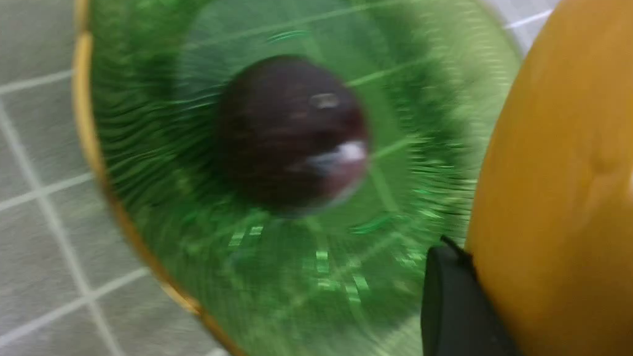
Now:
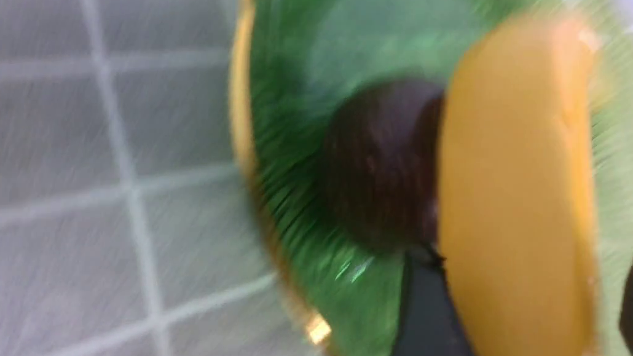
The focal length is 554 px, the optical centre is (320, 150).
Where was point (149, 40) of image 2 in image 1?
[30, 63]
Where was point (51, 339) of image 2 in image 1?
out of view
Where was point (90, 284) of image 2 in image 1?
[18, 278]
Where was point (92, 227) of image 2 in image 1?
[11, 231]
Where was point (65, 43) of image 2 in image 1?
out of view
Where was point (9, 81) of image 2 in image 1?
out of view
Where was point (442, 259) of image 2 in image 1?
on the gripper
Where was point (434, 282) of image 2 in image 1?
on the gripper
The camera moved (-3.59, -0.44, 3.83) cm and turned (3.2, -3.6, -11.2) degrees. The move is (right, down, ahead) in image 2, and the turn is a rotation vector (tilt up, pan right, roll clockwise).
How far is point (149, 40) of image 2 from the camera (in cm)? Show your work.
In image 1: (30, 63)
Lens distortion: small
Without the rotation = (30, 63) rotated by (-3.2, 3.6, 11.2) degrees = (94, 47)
Parallax in x = 94 - 149 = -55 px
Pixels from centre = 94 - 320 = -226 px
Depth = (focal length * move right - pixels from centre * move ahead) / parallax = (554 * (-3.59) - (-226) * 3.83) / (-55) = (-1988.86 - (-865.58)) / (-55) = -1123.28 / (-55) = 20.4 cm
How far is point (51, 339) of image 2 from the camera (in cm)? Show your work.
In image 1: out of view, so can't triangulate
Estimated depth ~ 16.7 cm
